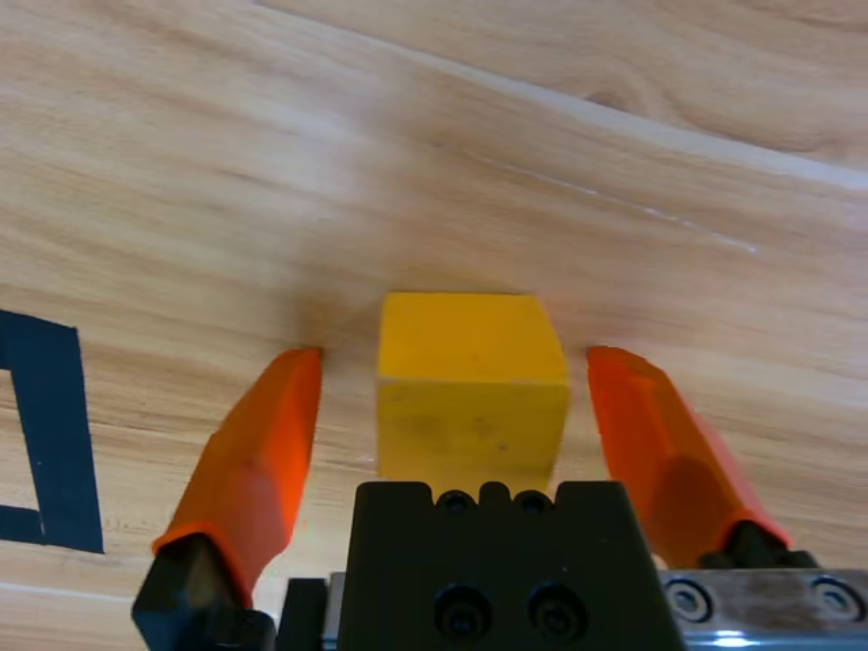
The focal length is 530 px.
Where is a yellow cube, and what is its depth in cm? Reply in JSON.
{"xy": [475, 379], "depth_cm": 11.1}
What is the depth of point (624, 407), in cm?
12.5
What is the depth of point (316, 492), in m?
0.180
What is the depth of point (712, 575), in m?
0.077
